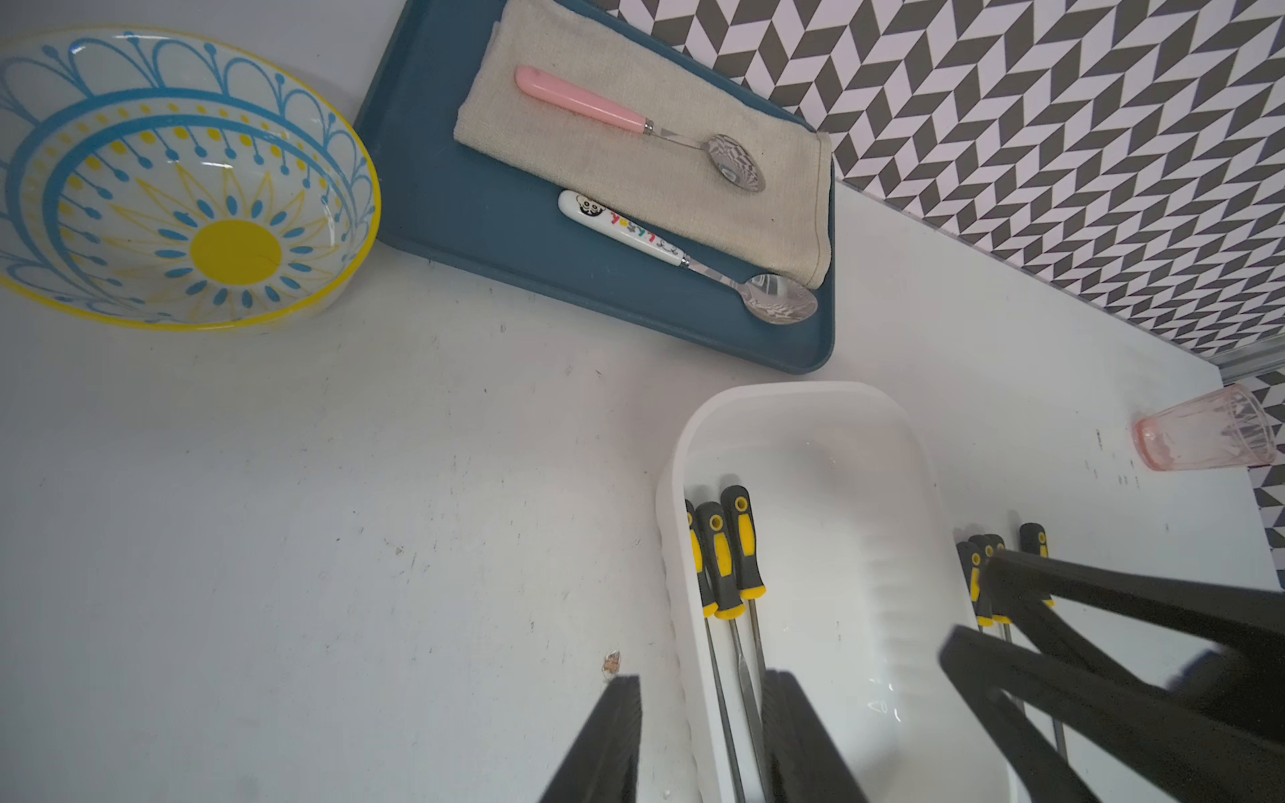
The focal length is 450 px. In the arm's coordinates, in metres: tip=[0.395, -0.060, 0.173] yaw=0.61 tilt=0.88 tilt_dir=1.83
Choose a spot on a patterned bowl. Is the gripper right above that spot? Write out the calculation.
Patterned bowl: pixel (182, 182)
Spot straight below the gripper: (551, 625)
Gap right in the image ≈ -0.197 m
Gap up in the image ≈ 0.194 m
Image right, in the arm's axes = (cos(yaw), sin(yaw)) = (cos(0.61), sin(0.61)) = (0.820, 0.573)
Image up, in the arm's axes = (-sin(yaw), cos(yaw)) = (-0.573, 0.820)
Move = gap right · image right + gap up · image up = -0.197 · (0.820, 0.573) + 0.194 · (-0.573, 0.820) = (-0.273, 0.046) m
Target = tip + move = (0.395, -0.060) + (-0.273, 0.046) = (0.122, -0.014) m
Length of the move = √((-0.273)² + 0.046²) = 0.277 m
Lined up (within 0.02 m)? 0.277 ≥ 0.02, so no
